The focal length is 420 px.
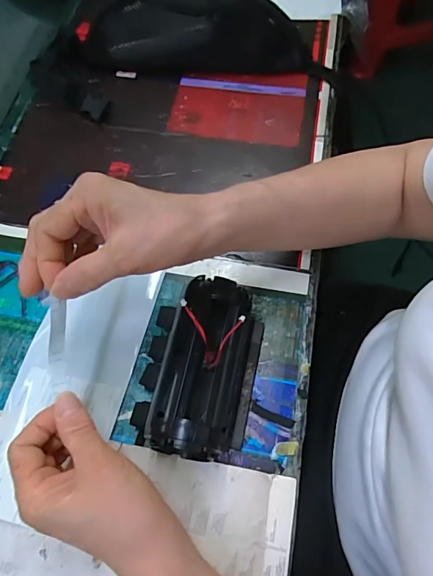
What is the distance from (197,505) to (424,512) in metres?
0.172

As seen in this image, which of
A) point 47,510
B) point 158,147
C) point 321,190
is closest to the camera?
point 47,510

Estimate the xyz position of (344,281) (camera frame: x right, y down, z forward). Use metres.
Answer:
(0.180, -0.010, 0.592)

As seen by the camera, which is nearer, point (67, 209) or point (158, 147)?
point (67, 209)

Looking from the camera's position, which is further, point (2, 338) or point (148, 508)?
point (2, 338)

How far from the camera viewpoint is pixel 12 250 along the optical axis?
455mm

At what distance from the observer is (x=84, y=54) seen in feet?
1.798

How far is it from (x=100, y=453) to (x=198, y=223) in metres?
0.165

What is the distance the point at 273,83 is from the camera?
53.2 cm

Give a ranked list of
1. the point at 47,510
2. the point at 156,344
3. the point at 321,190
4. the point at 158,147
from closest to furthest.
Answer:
1. the point at 47,510
2. the point at 321,190
3. the point at 156,344
4. the point at 158,147

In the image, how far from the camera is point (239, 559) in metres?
0.328

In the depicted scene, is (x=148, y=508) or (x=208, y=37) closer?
(x=148, y=508)

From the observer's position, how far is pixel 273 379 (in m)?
0.382

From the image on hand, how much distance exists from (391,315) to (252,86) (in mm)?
330

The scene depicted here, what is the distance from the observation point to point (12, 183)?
0.490 meters

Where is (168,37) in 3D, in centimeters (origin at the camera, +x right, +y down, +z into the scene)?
(-6.2, -32.4, 54.0)

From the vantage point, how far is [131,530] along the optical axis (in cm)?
25.3

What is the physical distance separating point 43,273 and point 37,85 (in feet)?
1.173

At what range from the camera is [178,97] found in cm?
53.5

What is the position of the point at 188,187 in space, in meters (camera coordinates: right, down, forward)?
(-0.032, -0.114, 0.476)

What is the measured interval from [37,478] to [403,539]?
0.764 ft

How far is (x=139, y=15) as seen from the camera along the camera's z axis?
0.539m

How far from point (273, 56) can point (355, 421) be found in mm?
441
